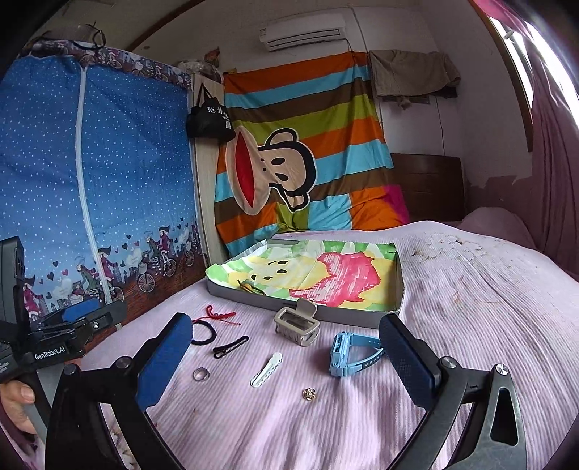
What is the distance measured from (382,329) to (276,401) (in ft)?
0.56

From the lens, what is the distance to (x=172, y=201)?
1054mm

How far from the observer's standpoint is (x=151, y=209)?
0.92 m

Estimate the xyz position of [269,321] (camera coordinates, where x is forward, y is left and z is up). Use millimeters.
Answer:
(327, 25, -107)

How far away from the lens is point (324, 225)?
1314 mm

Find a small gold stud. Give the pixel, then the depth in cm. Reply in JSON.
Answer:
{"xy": [310, 394], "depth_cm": 20.9}

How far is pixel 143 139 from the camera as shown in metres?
0.81

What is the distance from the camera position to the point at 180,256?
1.11m

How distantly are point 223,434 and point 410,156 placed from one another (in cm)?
184.9

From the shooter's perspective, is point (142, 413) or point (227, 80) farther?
point (227, 80)

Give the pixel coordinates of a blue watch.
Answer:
[349, 356]

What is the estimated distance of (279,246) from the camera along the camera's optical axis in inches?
23.40

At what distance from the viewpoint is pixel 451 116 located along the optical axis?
118.7 cm

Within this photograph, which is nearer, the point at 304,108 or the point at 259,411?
the point at 259,411

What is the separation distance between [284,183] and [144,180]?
93.5 centimetres

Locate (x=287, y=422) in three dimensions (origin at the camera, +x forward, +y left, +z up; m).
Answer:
(0.173, -0.002, -0.170)

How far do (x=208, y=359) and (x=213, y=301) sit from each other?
14.0 cm

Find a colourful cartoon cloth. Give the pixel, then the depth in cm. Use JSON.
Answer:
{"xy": [326, 271], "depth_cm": 47.0}

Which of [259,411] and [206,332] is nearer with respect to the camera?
[259,411]

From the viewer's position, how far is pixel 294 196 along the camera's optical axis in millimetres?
1507
